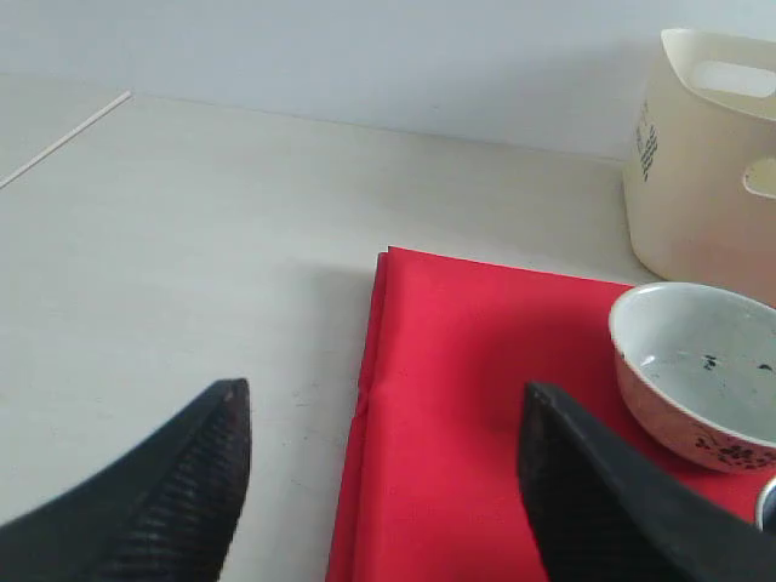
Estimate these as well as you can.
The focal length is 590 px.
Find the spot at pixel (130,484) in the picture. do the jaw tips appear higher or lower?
In the picture, the jaw tips appear higher than the spot at pixel (130,484).

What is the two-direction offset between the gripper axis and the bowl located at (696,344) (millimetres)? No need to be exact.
The gripper should go 187 millimetres right and 102 millimetres down.

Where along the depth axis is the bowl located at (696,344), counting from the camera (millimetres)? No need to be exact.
That's 366 millimetres.

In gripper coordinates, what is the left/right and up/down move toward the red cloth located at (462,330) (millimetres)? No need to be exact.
Move 47 millimetres right and 100 millimetres down.

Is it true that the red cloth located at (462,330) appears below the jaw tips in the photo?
No.

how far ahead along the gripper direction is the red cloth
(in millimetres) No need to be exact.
That'd be 238 millimetres.

